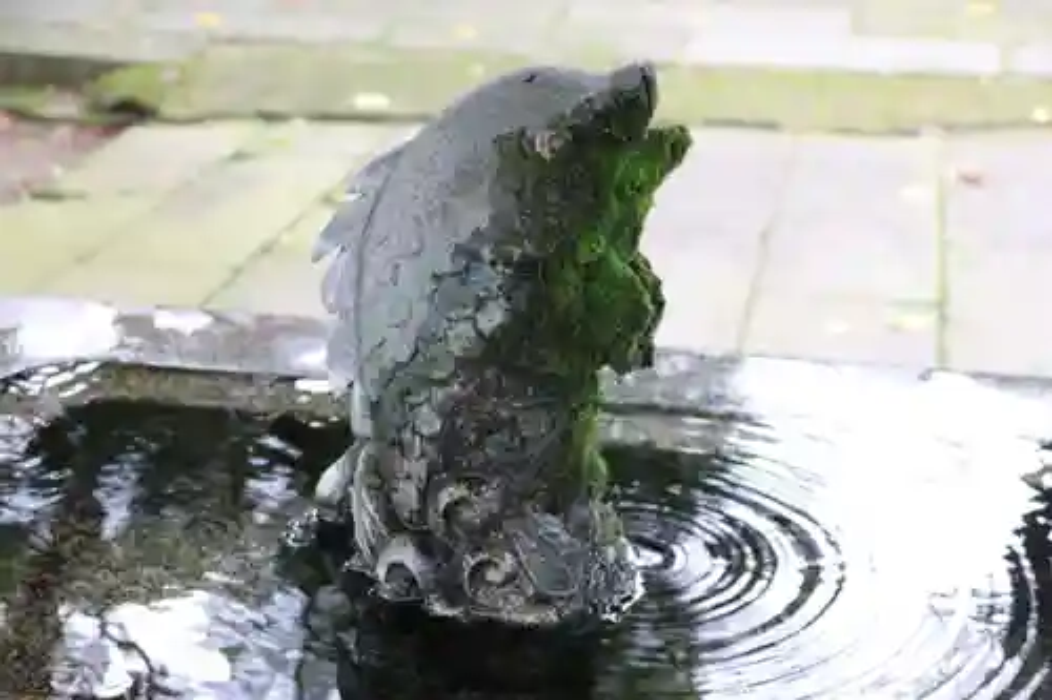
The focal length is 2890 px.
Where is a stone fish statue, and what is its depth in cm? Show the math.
Position in the image: (497, 343)
Edges: (455, 616), (535, 70)
Size in the image = sqrt((535 - 455)^2 + (616 - 70)^2) = 552 px
Physical size: about 40.0 cm
Depth = focal length * physical size / size in the image = 2890 * 40.0 / 552 = 209.4 cm
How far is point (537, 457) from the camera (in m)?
2.100
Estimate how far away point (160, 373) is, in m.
2.407
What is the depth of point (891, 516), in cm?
223.7
